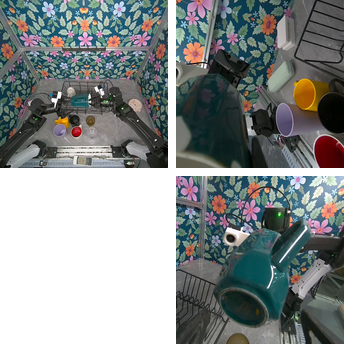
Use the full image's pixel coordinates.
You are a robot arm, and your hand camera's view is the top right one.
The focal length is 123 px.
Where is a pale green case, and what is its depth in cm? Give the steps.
Pixel: (280, 76)
Endpoints: (269, 89), (292, 64)
Apparent size = sqrt((292 - 269)^2 + (89 - 64)^2) = 34 px
True size ≈ 16.7 cm
Depth = focal length * true size / apparent size = 123 * 16.7 / 34 = 60.4 cm
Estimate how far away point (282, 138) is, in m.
0.522
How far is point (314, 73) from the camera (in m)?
0.439
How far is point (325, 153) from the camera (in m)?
0.301
